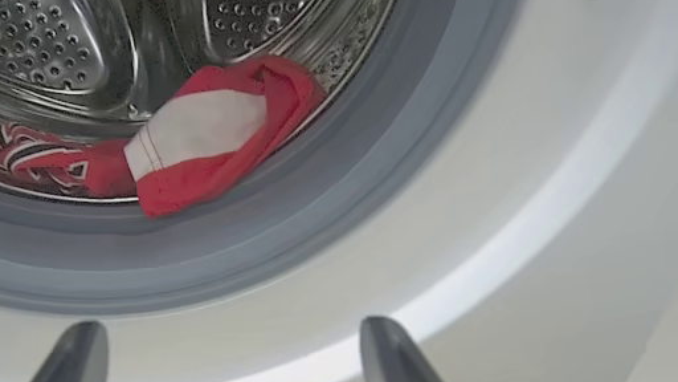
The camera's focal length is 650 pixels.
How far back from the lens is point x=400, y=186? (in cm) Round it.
About 30 centimetres

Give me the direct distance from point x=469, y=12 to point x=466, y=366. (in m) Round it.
About 0.19 metres

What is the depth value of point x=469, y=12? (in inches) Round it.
About 10 inches

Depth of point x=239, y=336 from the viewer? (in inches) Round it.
About 13 inches

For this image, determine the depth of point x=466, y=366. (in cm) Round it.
About 37 centimetres

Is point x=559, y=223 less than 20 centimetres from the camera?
Nope

